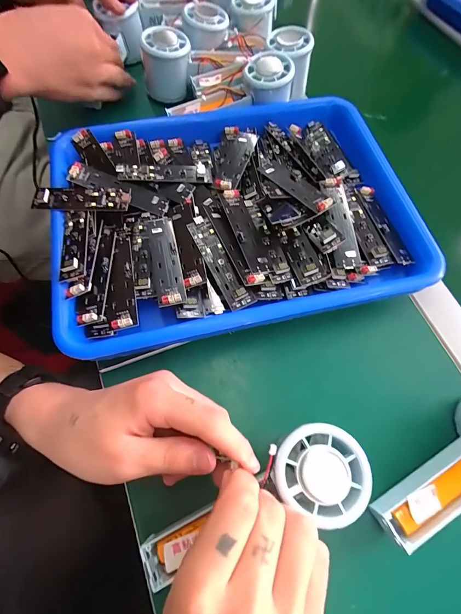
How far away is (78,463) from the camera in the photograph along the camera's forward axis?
19.7 centimetres

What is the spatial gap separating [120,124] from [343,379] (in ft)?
1.121

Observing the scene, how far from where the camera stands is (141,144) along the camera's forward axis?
33.8cm

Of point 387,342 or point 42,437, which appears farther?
point 387,342

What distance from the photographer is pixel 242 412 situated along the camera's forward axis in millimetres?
270

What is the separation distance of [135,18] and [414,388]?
0.577 meters

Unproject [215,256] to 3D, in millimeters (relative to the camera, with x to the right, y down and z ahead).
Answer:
(-13, -45, 278)

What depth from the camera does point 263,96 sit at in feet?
1.201

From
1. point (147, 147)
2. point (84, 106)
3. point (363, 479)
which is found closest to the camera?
point (363, 479)

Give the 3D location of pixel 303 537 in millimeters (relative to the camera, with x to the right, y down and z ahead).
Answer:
(37, 117, 161)

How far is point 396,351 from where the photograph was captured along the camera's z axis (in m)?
0.288

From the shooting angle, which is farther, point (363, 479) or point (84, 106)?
point (84, 106)

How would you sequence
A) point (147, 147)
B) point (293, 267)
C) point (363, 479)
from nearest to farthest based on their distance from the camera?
point (363, 479) < point (293, 267) < point (147, 147)

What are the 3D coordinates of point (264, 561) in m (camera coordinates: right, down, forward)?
(0.016, 0.120, 0.148)

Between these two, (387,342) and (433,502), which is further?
(387,342)

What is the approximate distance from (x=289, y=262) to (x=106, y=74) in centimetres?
32.2

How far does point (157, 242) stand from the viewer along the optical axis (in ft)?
0.939

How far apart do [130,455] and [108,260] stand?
0.158 metres

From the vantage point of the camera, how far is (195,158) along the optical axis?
0.355 m

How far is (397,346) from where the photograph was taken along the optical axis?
0.288 metres

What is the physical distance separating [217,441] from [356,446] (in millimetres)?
89

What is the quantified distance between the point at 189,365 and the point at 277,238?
0.462ft

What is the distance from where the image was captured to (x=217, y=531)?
15.2cm
